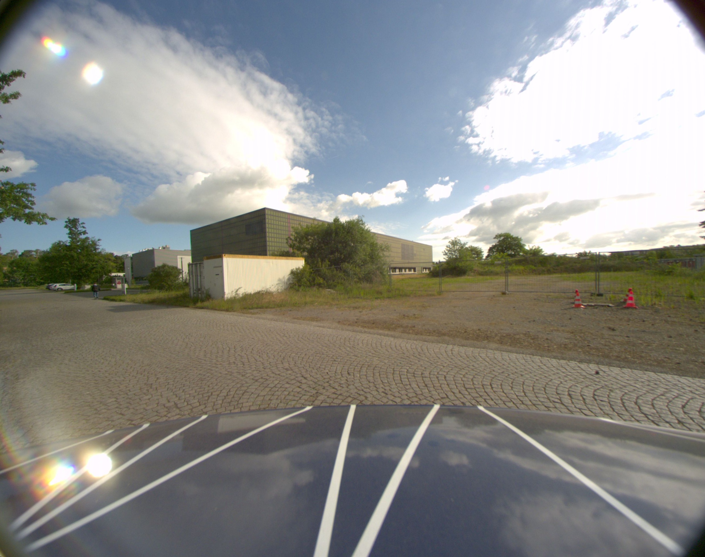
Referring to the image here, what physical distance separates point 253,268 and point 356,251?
8.79m

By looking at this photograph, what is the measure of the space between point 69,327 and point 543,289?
2457cm

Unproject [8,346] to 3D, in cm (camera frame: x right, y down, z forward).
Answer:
(-970, 184, 695)

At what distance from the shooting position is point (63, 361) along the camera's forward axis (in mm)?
5298

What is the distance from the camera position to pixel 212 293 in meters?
14.6

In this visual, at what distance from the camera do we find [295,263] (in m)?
17.9

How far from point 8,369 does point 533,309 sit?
47.4ft

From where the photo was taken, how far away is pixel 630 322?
6856 mm

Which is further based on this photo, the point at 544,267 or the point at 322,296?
the point at 544,267

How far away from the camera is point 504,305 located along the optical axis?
10.6 metres

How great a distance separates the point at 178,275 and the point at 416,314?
27.1m

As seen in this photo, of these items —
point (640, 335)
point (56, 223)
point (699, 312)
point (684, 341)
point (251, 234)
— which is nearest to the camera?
point (684, 341)

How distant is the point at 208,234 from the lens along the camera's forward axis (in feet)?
137

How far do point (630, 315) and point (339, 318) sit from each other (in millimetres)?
9075

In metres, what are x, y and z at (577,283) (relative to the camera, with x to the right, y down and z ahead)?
(19.07, 0.21, 21.08)

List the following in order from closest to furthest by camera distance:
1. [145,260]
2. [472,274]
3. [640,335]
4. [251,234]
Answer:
1. [640,335]
2. [251,234]
3. [472,274]
4. [145,260]

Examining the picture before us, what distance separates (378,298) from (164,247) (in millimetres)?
75096

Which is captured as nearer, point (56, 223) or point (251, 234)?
point (56, 223)

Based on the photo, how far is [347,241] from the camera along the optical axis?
70.5ft

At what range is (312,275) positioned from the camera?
65.2 ft

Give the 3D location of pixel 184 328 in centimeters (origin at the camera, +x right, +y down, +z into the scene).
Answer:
(-567, 157, 828)

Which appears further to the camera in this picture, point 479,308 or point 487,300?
point 487,300

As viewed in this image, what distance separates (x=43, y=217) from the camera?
932 cm
